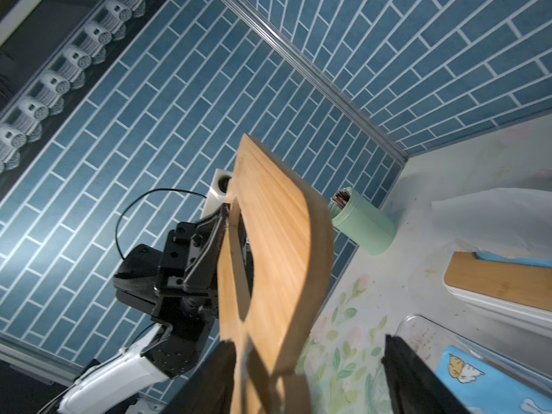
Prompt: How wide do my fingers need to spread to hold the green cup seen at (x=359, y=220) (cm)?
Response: 9.6 cm.

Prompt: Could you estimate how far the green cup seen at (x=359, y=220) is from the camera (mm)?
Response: 571 mm.

